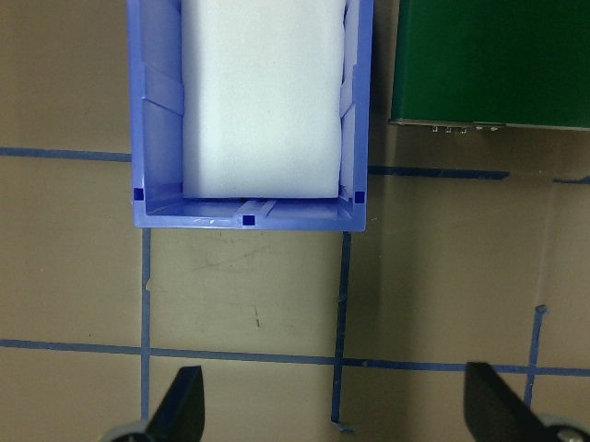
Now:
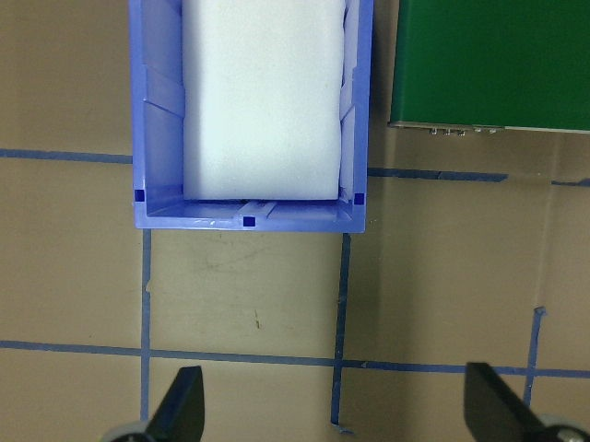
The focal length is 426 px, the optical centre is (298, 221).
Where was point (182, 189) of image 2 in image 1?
[181, 187]
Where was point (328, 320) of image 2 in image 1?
[328, 319]
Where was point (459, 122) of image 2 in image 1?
[460, 120]
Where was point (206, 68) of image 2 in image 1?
[205, 66]
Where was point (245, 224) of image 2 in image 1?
[245, 222]
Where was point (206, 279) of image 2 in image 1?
[206, 278]
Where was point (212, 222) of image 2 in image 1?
[212, 221]
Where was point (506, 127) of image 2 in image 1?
[507, 124]
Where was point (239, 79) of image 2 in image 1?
[238, 77]
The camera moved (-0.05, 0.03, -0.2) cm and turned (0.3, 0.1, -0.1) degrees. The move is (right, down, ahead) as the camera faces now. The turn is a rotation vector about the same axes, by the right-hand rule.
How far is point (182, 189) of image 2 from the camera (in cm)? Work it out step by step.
Match in image 1: (181, 187)
Lens distortion: small
Corrected for the turn = (181, 187) rotated by (-0.3, -0.1, 0.1) degrees = (180, 189)
Disparity in x = 180 − 182 = -2 px, too small to triangulate
Depth by eye ≈ 46.0 cm
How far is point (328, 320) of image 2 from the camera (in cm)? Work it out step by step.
Match in image 1: (328, 319)
Lens distortion: small
Corrected for the turn = (328, 319) rotated by (-0.3, -0.1, 0.1) degrees = (327, 321)
Disparity in x = 327 − 328 = -1 px, too small to triangulate
Depth by eye ≈ 51.9 cm
